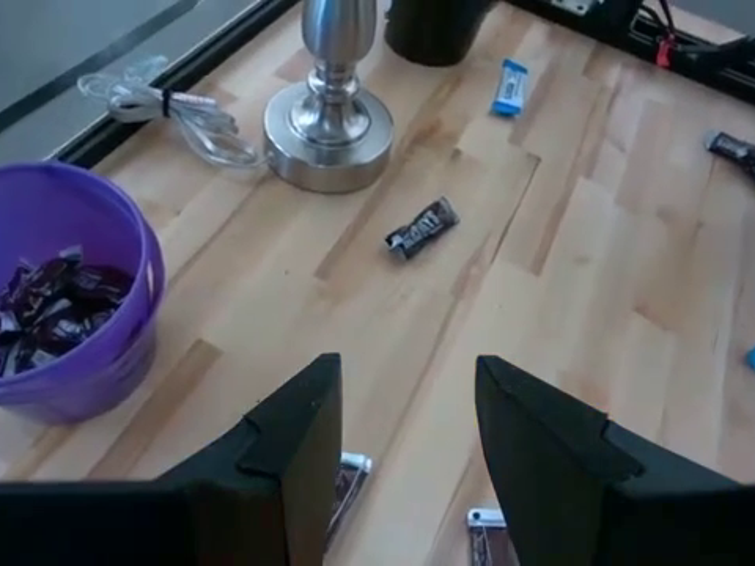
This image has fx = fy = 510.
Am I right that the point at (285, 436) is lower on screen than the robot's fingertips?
Yes.

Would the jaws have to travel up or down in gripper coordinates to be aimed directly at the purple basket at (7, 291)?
Down.

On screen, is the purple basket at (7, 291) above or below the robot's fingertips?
Above.

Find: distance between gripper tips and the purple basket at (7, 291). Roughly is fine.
350 millimeters.

